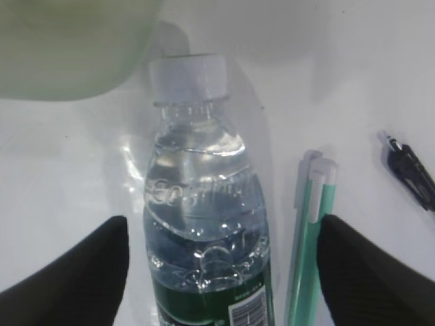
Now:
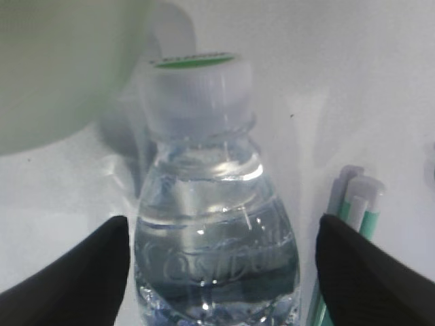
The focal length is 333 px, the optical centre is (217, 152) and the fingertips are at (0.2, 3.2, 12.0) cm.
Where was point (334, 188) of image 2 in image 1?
[299, 168]
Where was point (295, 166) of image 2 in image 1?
[267, 148]
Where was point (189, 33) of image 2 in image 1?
[184, 41]
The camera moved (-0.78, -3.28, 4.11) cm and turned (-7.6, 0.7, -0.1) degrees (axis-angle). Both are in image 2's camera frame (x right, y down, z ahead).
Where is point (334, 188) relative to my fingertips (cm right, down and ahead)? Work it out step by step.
In image 1: (299, 168)
Lens distortion: small
With the camera's turn undone = (299, 168) rotated by (7.6, -0.7, 0.1) degrees = (295, 124)
Shift in y = 124 - 188 = -64 px
Pixels from centre = 124 - 152 = -28 px
Depth = (focal length * move down - pixels from centre * move ahead) / shift = (333 * (-3.28) - (-28) * 4.11) / (-64) = (-1092.24 - (-115.08)) / (-64) = -977.16 / (-64) = 15.3 cm
Right of the camera = (x - centre x) * depth / focal length = (334 - 217) * 15.3 / 333 = 5.4 cm
Down from the camera = (y - centre y) * depth / focal length = (188 - 152) * 15.3 / 333 = 1.7 cm
From the fingertips = (right, down, depth) - fingertips = (5.4, 1.7, 15.3) - (0.2, 3.2, 12.0) = (5.2, -1.5, 3.3) cm
Between the fingers? no
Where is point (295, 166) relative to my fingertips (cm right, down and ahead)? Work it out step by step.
In image 1: (267, 148)
Lens distortion: small
With the camera's turn undone = (267, 148) rotated by (7.6, -0.7, 0.1) degrees = (263, 104)
Shift in y = 104 - 166 = -62 px
Pixels from centre = 104 - 152 = -48 px
Depth = (focal length * move down - pixels from centre * move ahead) / shift = (333 * (-3.28) - (-48) * 4.11) / (-62) = (-1092.24 - (-197.28)) / (-62) = -894.96 / (-62) = 14.4 cm
Right of the camera = (x - centre x) * depth / focal length = (295 - 217) * 14.4 / 333 = 3.4 cm
Down from the camera = (y - centre y) * depth / focal length = (166 - 152) * 14.4 / 333 = 0.6 cm
From the fingertips = (right, down, depth) - fingertips = (3.4, 0.6, 14.4) - (0.2, 3.2, 12.0) = (3.2, -2.6, 2.4) cm
Between the fingers? no
